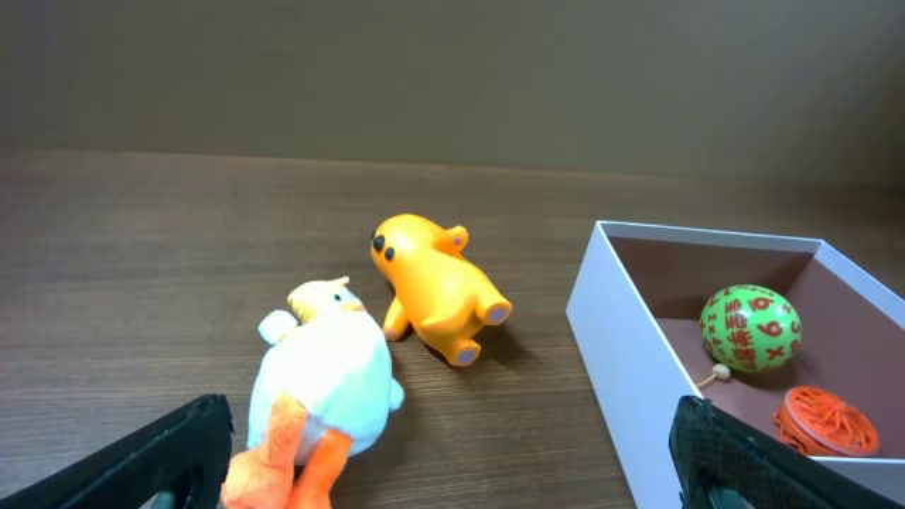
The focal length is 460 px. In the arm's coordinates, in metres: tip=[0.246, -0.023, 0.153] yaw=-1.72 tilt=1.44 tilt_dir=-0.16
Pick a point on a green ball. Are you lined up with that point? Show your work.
Green ball: pixel (750, 324)
Spot straight below the gripper: below the image
Gap right in the image ≈ 0.224 m
Gap up in the image ≈ 0.182 m
Image right, in the arm's axes = (cos(yaw), sin(yaw)) = (cos(-1.72), sin(-1.72)) = (-0.149, -0.989)
Image up, in the arm's axes = (-sin(yaw), cos(yaw)) = (0.989, -0.149)
Move = gap right · image right + gap up · image up = 0.224 · (-0.149, -0.989) + 0.182 · (0.989, -0.149) = (0.147, -0.249) m
Goal = tip + move = (0.246, -0.023) + (0.147, -0.249) = (0.393, -0.272) m
Length of the move = √(0.147² + (-0.249)²) = 0.289 m
Lined up (within 0.02 m)? 0.289 ≥ 0.02, so no
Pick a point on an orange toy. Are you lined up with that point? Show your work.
Orange toy: pixel (447, 301)
Spot straight below the gripper: below the image
Gap right in the image ≈ 0.009 m
Gap up in the image ≈ 0.176 m
Image right, in the arm's axes = (cos(yaw), sin(yaw)) = (cos(-1.72), sin(-1.72)) = (-0.149, -0.989)
Image up, in the arm's axes = (-sin(yaw), cos(yaw)) = (0.989, -0.149)
Move = gap right · image right + gap up · image up = 0.009 · (-0.149, -0.989) + 0.176 · (0.989, -0.149) = (0.173, -0.035) m
Goal = tip + move = (0.246, -0.023) + (0.173, -0.035) = (0.419, -0.058) m
Length of the move = √(0.173² + (-0.035)²) = 0.177 m
Lined up (within 0.02 m)? 0.177 ≥ 0.02, so no
